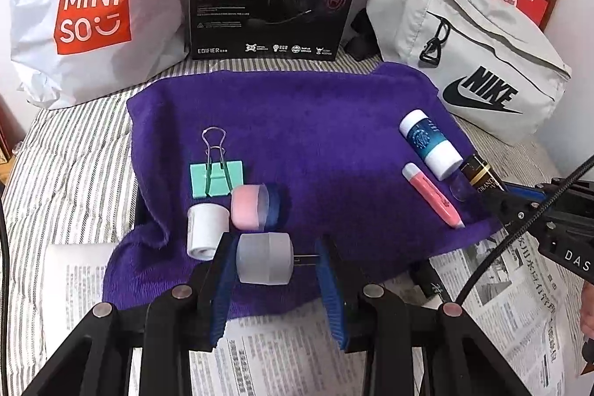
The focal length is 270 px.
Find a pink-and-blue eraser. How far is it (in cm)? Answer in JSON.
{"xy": [256, 201], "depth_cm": 19.1}
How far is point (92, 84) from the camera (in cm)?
24.5
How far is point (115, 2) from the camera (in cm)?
17.4
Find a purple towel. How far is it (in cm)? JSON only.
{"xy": [324, 113], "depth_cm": 28.7}
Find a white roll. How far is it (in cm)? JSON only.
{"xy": [206, 231], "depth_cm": 16.5}
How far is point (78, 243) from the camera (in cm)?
17.3
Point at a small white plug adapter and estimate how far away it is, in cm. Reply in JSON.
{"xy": [265, 259], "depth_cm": 10.5}
